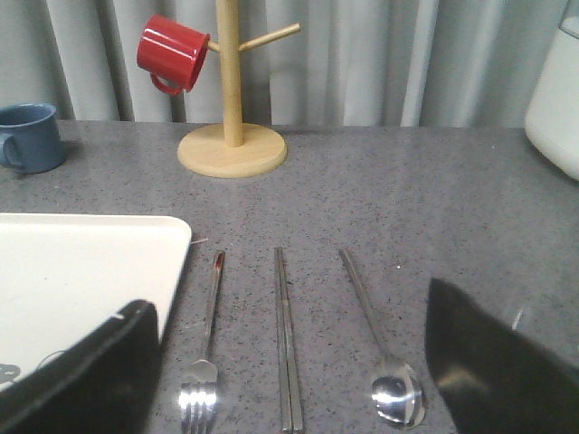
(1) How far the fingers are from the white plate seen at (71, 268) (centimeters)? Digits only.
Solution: 35.9
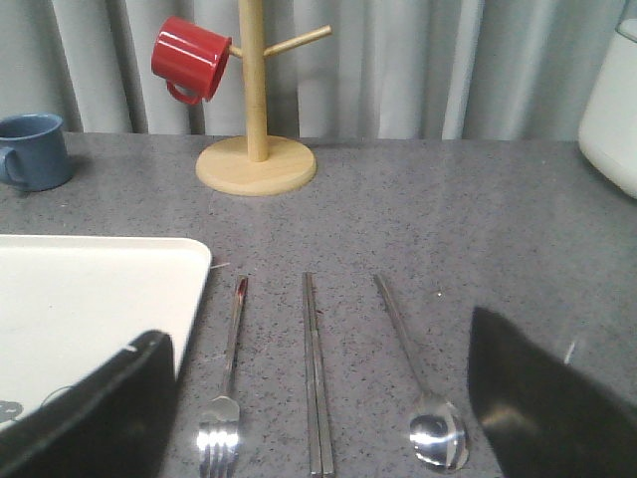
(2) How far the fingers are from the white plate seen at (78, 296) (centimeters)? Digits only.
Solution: 35.9
